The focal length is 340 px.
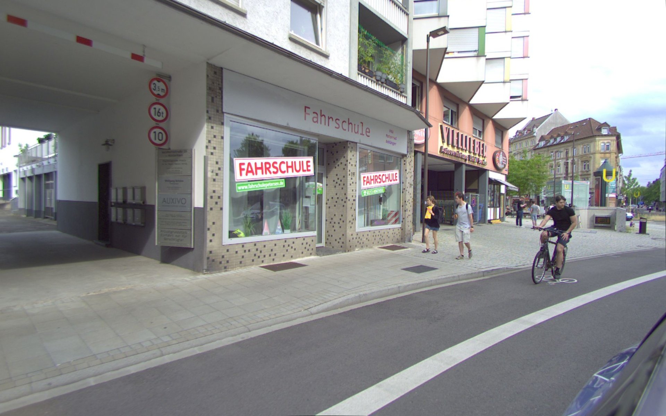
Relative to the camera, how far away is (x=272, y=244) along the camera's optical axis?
7519 mm

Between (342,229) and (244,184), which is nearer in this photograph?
(244,184)

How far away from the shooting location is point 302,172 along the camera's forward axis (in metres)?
8.23

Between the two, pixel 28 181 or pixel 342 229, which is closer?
pixel 342 229

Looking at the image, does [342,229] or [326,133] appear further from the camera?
[342,229]

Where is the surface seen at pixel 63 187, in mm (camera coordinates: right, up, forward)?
(-10271, 622, 13332)

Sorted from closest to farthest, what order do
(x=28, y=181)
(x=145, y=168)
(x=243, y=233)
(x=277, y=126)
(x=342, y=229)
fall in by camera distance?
(x=243, y=233), (x=277, y=126), (x=145, y=168), (x=342, y=229), (x=28, y=181)

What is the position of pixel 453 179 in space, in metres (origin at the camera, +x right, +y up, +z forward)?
(8.91, 1.72, 24.64)

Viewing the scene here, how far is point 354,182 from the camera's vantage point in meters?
9.60

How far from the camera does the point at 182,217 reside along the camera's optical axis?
658 centimetres

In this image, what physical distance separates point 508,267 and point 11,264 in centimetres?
1097

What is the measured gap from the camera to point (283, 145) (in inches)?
344

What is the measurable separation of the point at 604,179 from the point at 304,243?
32145 millimetres

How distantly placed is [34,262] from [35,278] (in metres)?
1.81

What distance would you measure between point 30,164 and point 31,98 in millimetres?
18090

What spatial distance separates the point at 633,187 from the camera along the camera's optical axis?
43166 millimetres

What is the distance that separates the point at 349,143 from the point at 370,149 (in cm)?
201

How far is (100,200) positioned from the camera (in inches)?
406

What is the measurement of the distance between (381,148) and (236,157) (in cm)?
476

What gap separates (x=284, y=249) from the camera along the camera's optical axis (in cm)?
781

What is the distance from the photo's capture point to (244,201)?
790 cm

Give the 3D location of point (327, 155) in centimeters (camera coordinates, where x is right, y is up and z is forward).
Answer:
(-2, 134, 986)

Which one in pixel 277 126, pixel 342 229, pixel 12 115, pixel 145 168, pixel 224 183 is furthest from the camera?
pixel 12 115
